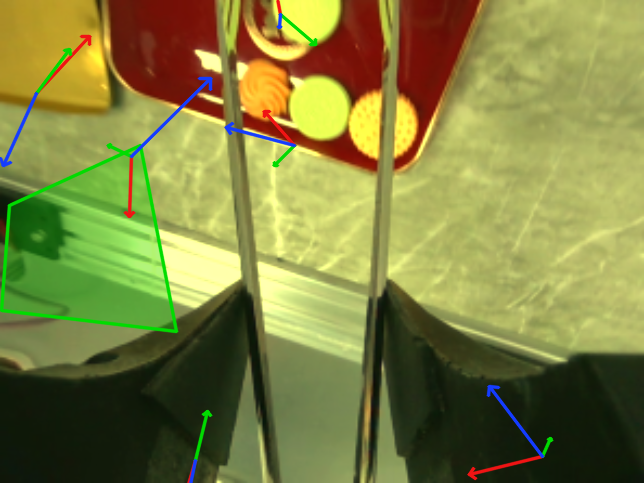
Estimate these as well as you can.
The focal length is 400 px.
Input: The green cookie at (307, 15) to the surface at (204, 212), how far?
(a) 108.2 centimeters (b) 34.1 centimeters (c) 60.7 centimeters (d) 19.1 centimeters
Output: (d)
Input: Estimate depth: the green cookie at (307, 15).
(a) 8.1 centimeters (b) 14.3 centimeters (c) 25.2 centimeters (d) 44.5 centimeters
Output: (c)
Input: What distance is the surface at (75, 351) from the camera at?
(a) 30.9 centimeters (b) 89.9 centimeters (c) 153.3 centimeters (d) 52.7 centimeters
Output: (d)
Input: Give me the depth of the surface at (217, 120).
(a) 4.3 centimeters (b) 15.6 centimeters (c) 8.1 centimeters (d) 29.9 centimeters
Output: (d)
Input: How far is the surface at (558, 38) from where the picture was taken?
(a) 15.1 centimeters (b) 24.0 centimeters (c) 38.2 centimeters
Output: (b)
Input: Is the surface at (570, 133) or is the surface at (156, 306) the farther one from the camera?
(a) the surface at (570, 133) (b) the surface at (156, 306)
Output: (b)
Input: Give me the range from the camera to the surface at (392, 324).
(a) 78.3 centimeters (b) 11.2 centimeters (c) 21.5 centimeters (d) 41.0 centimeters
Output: (b)
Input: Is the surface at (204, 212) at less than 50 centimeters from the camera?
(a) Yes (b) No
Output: (a)
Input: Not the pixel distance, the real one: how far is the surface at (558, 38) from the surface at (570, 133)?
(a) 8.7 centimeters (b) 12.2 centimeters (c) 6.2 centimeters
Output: (c)
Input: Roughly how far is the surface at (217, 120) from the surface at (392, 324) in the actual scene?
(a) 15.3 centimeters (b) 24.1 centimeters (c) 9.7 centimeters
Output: (b)
